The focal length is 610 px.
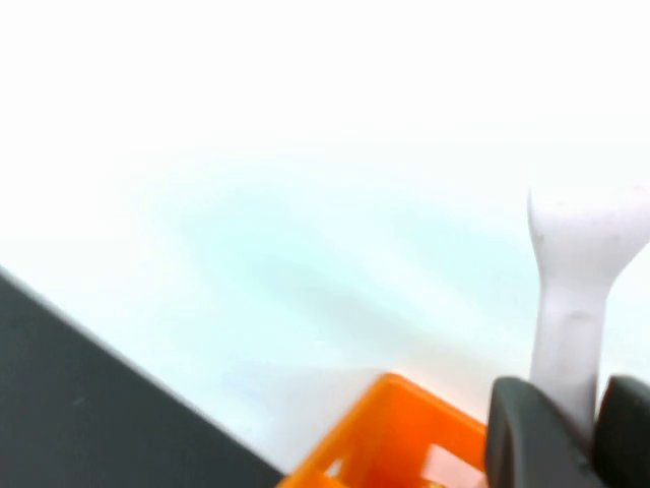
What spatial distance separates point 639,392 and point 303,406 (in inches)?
11.99

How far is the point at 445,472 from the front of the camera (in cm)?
32.4

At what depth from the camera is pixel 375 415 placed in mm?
316

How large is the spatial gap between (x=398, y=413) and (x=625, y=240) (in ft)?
0.749

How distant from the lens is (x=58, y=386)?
0.432 meters

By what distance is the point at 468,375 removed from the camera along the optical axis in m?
0.312

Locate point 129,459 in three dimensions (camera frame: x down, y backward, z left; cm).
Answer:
(12.9, -39.7, 12.4)

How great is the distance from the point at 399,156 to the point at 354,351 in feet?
0.374

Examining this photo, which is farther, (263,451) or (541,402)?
(263,451)

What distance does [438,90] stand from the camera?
10.91 inches

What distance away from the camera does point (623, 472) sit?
0.356ft

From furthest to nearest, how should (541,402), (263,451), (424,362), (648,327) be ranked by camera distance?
(263,451) → (424,362) → (648,327) → (541,402)

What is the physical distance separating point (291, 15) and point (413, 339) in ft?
0.567

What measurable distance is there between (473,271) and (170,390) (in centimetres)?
25.3

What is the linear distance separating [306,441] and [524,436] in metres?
0.331

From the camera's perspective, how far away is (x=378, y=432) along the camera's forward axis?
1.070 ft

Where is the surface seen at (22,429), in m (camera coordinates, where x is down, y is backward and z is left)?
(0.111, -0.402, 0.194)

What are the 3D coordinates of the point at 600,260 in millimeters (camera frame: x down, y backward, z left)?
(1, -113, -50)

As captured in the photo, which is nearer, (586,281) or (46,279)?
(586,281)

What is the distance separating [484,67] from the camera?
0.261 metres

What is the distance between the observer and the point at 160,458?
401 millimetres

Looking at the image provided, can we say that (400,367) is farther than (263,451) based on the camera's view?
No

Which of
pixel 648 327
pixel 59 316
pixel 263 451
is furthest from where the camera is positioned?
pixel 59 316
